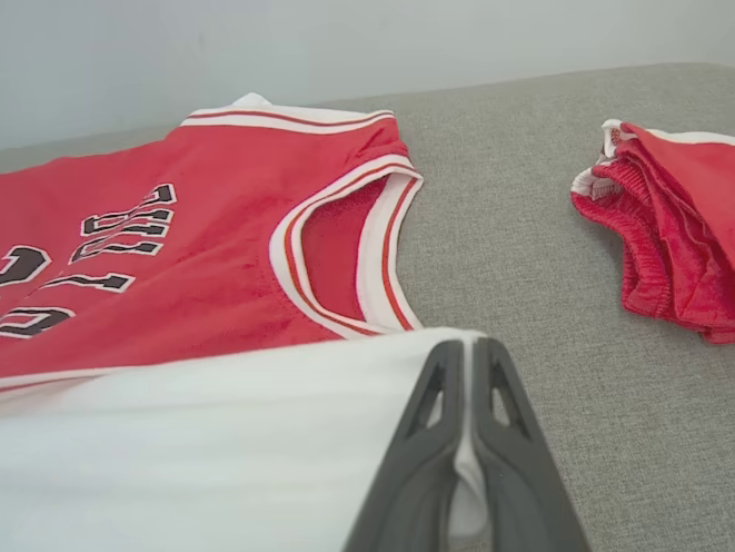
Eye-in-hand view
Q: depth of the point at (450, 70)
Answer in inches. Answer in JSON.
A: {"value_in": 24.3}
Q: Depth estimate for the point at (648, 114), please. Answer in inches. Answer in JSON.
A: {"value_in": 15.2}
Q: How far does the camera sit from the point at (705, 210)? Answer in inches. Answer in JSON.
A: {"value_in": 8.3}
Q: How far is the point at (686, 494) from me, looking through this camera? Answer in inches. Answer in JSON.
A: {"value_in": 7.5}
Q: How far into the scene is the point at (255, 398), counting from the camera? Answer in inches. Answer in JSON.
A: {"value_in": 6.2}
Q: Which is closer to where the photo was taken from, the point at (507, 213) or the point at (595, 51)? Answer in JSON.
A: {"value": "point at (507, 213)"}
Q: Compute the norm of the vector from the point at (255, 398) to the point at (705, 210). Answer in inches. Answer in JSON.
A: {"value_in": 7.5}
